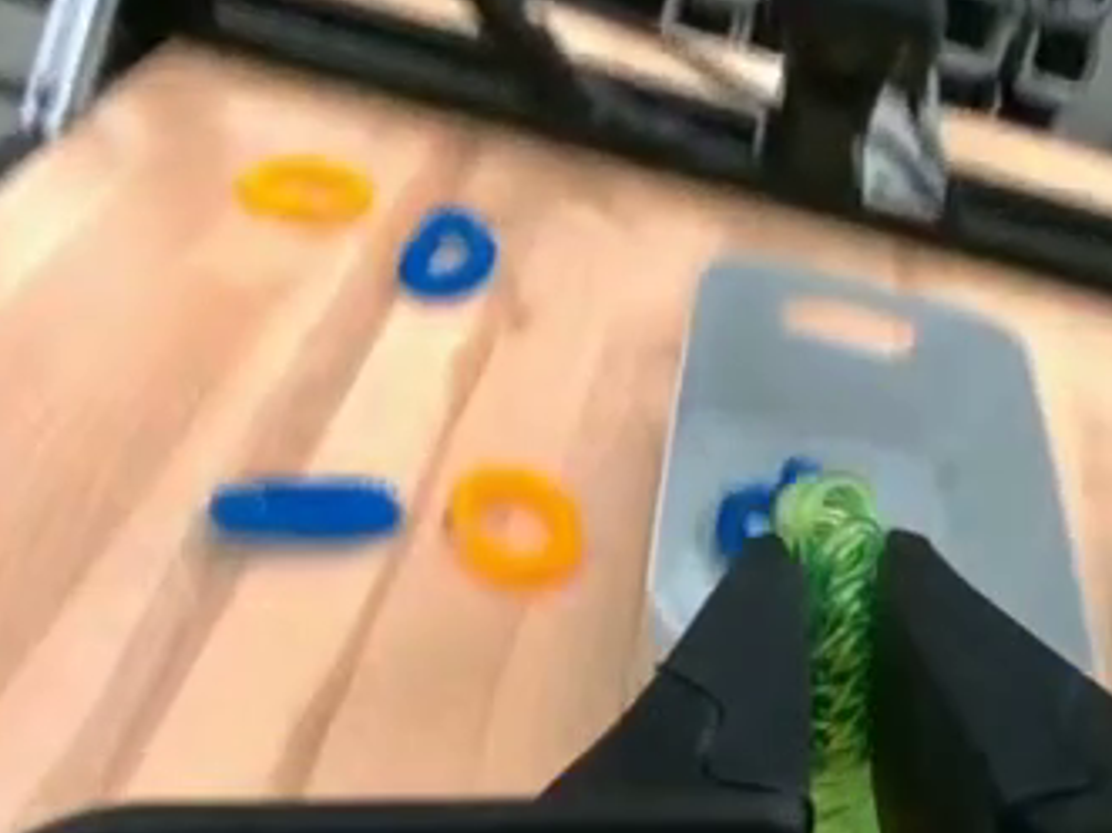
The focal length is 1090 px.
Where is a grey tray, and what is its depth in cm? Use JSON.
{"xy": [986, 424], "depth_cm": 45.1}
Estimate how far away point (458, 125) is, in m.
0.603
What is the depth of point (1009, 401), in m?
0.433
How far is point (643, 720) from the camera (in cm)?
6.8
